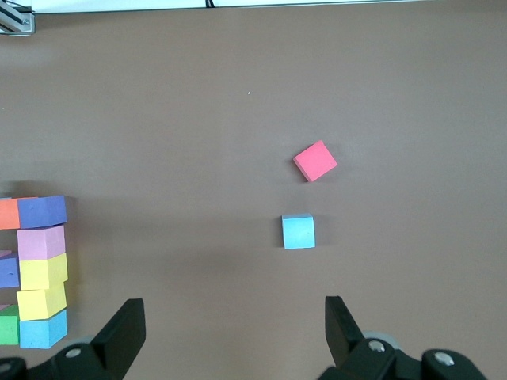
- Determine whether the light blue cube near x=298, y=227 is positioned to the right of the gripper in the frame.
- Yes.
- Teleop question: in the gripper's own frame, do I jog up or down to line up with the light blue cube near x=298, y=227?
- Down.
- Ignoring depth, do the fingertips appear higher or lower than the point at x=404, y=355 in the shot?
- Higher.
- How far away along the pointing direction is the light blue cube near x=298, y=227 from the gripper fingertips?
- 0.429 m forward.
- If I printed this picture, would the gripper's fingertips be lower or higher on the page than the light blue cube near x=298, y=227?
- Lower.
